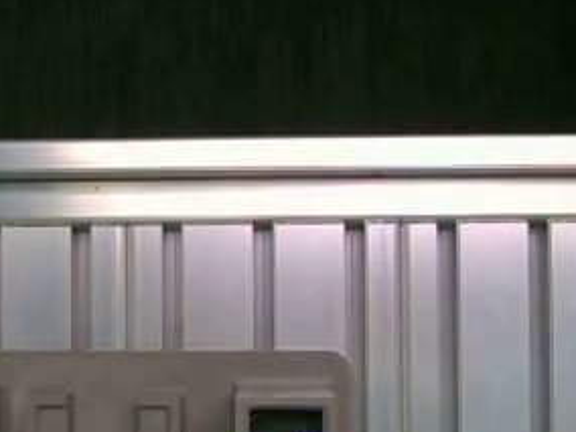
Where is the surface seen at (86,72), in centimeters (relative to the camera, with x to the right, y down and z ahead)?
(-29.7, -21.0, 118.5)

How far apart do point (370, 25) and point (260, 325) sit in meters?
0.922

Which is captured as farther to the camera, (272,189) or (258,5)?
(258,5)

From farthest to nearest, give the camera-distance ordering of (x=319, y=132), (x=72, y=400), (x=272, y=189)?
1. (x=319, y=132)
2. (x=272, y=189)
3. (x=72, y=400)

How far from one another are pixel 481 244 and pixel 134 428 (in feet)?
0.552

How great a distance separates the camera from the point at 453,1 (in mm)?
1205

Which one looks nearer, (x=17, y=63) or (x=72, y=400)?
(x=72, y=400)

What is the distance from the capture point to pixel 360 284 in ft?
1.144

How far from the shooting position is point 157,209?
34.8 centimetres

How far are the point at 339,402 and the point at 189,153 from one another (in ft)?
0.409

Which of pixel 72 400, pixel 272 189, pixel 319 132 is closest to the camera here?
pixel 72 400

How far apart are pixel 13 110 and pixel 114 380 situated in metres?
0.937

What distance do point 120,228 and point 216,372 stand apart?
0.245 ft

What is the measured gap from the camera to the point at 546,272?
352 millimetres

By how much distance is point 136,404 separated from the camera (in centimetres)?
32.8

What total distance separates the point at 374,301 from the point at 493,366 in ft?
0.194

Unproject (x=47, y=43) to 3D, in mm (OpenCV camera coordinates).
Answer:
(-354, -253, 1189)

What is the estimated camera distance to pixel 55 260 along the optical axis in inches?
13.55

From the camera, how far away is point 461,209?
1.156 feet

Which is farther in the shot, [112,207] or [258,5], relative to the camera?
[258,5]

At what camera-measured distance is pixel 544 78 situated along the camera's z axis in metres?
1.199

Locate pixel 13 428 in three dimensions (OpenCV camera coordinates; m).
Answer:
(-0.115, 0.089, 0.326)

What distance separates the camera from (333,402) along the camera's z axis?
0.317 m
